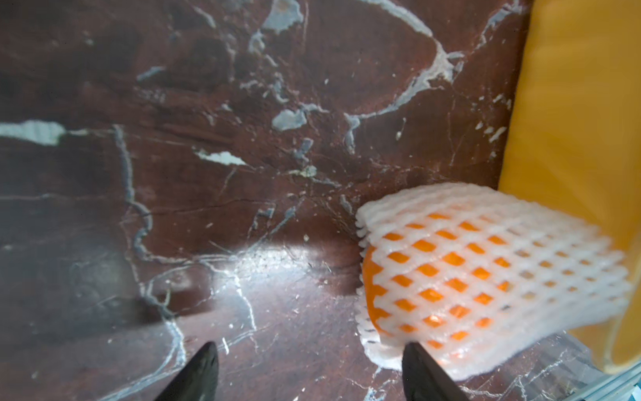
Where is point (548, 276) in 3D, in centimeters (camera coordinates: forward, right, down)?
(9.6, 8.0, 2.5)

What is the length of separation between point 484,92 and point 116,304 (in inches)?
7.17

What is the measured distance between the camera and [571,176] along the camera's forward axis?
0.117 m

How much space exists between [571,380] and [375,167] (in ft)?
1.409

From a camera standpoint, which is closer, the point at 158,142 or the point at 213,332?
the point at 158,142

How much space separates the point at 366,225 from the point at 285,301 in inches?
2.09

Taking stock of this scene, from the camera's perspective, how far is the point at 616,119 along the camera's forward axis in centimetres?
10.3

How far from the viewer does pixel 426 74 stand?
0.117 m

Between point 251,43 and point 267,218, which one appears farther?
point 267,218

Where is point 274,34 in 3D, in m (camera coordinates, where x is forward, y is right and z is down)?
(0.088, -0.016, -0.052)

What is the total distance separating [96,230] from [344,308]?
11.2cm

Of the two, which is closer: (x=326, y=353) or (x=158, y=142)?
(x=158, y=142)

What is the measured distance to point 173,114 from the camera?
8.2cm

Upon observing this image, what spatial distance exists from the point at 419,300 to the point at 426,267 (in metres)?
0.011

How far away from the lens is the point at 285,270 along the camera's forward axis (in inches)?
4.63

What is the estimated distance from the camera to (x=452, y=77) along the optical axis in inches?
4.85

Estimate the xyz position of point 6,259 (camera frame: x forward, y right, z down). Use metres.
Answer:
(0.075, -0.095, 0.017)

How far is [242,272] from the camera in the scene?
4.29 inches

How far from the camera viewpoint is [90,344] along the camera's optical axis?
3.63 inches

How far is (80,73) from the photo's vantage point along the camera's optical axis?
7.0cm
